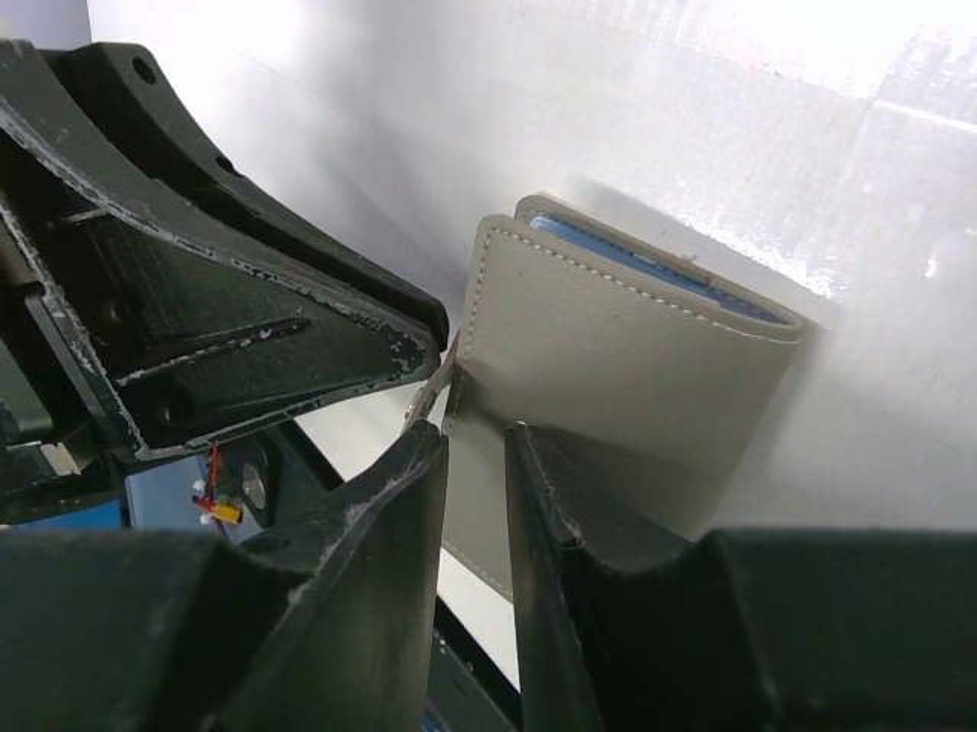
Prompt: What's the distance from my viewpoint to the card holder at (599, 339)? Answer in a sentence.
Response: The camera is 124 millimetres from the card holder.

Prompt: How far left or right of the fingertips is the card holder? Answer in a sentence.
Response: I'd say 25 millimetres right.

